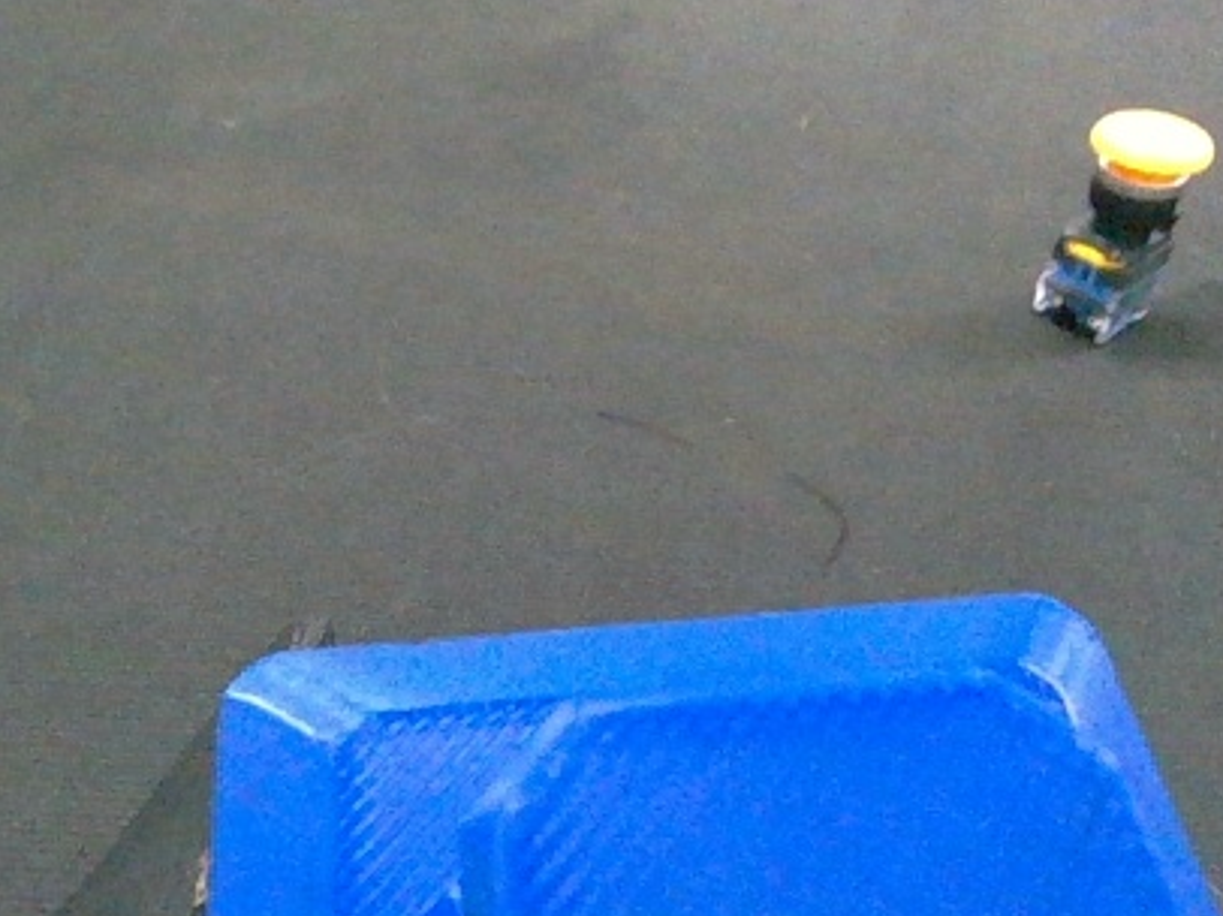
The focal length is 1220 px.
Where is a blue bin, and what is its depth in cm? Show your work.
Pixel: (832, 854)
Endpoints: (215, 849), (1188, 849)
Span in pixels = 1188 − 215 = 973 px
Physical span ≈ 5.2 cm
Distance from the camera = focal length × physical span ÷ span in pixels = 1220 × 5.2 ÷ 973 = 6.5 cm
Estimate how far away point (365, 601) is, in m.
0.366
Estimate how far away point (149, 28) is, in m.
0.709
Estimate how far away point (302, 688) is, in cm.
7.7
